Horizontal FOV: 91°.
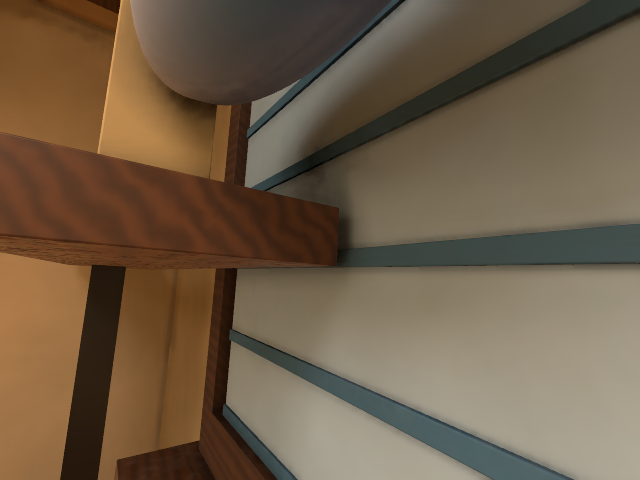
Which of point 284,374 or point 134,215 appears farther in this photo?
point 284,374

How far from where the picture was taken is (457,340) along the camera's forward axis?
25.6 centimetres

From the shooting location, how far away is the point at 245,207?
0.306 m

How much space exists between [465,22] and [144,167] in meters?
0.311

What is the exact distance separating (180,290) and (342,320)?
61.88 inches

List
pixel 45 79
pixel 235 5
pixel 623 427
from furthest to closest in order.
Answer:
pixel 45 79, pixel 623 427, pixel 235 5

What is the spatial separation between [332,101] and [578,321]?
38.6 cm

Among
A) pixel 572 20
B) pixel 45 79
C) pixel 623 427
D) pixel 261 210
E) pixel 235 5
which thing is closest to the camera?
pixel 235 5

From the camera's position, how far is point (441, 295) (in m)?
0.272

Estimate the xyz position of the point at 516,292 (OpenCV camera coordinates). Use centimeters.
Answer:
(14.1, 3.8, 22.4)

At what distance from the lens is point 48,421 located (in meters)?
1.463

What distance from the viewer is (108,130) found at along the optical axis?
0.945 feet

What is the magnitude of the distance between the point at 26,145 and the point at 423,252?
31.6cm

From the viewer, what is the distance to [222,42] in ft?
0.555

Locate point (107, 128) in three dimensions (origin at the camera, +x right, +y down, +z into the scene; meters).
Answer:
(-0.195, -0.102, 0.288)

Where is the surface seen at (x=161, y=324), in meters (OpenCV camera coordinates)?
(-0.893, 0.476, 1.764)

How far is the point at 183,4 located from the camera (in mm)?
162

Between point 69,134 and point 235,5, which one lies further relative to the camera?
point 69,134

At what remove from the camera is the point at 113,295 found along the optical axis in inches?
42.97

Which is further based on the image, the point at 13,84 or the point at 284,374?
the point at 13,84

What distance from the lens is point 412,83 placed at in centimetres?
32.9

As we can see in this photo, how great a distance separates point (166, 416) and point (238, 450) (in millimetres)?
1418

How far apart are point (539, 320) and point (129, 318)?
75.29 inches
